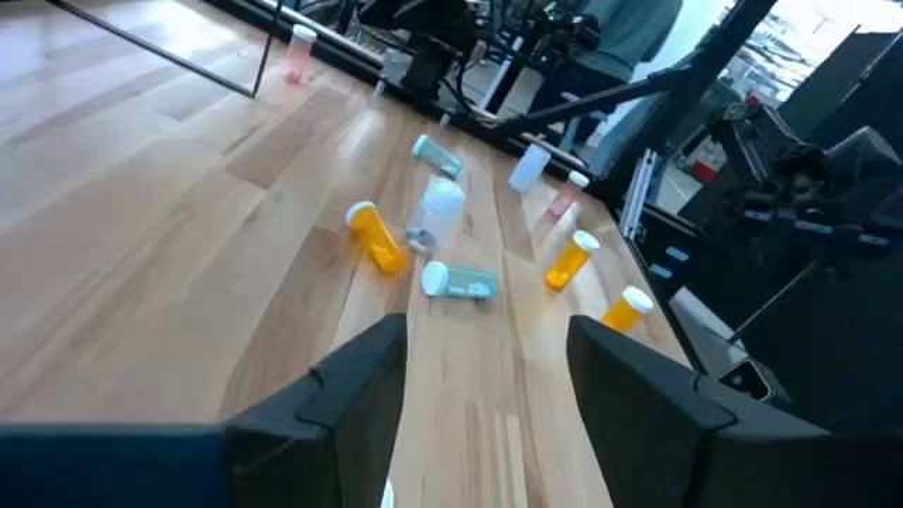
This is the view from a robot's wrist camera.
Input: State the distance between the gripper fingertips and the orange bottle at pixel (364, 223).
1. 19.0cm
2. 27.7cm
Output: 2. 27.7cm
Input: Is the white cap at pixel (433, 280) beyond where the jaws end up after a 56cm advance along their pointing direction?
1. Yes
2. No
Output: 2. No
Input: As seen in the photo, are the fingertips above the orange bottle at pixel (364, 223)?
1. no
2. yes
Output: 1. no
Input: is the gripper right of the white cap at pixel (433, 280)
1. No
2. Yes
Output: 2. Yes
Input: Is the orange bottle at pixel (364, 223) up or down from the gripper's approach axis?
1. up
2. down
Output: 2. down
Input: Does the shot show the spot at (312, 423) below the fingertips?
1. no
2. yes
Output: 2. yes
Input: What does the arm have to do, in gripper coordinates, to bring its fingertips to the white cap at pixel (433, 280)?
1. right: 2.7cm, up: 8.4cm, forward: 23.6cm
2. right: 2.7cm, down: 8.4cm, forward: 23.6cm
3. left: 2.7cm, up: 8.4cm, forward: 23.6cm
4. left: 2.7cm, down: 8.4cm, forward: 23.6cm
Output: 4. left: 2.7cm, down: 8.4cm, forward: 23.6cm
